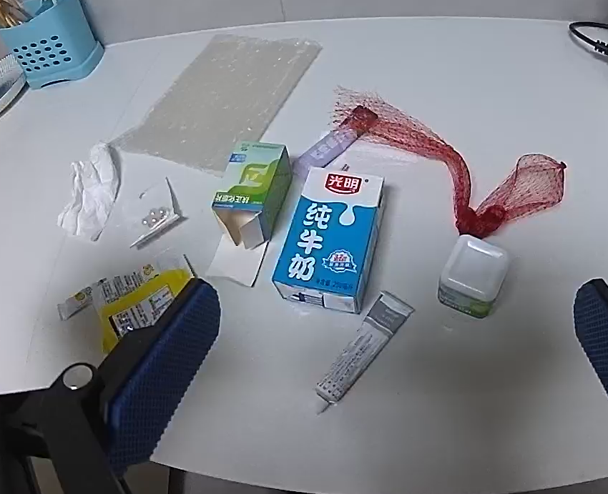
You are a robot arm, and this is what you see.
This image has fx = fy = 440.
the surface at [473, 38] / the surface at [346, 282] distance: 0.372 meters.
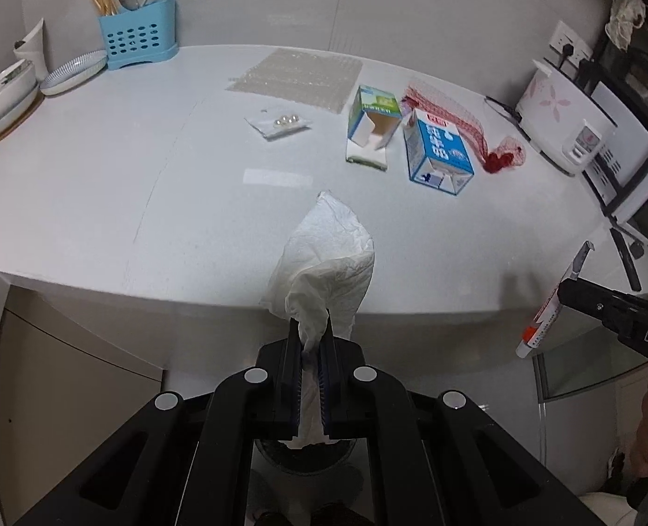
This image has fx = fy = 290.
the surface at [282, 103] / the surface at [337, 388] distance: 0.374 meters.
